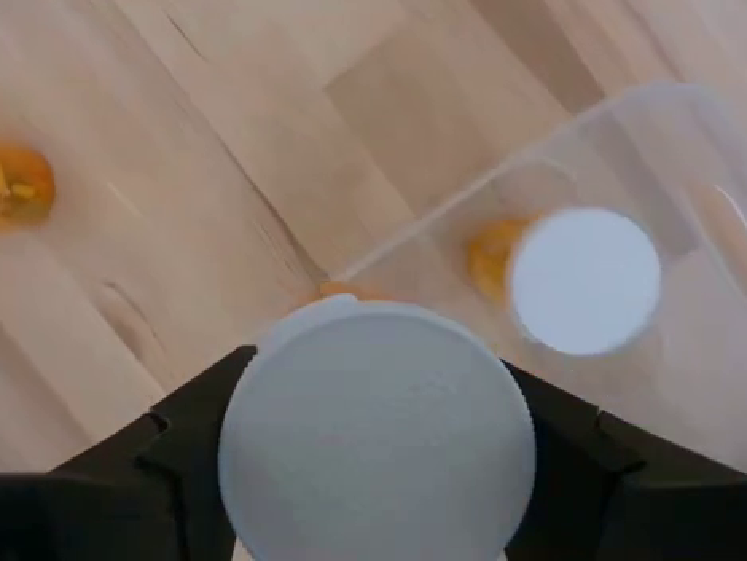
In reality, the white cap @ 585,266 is 4 cm wide.
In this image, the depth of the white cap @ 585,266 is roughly 15 cm.
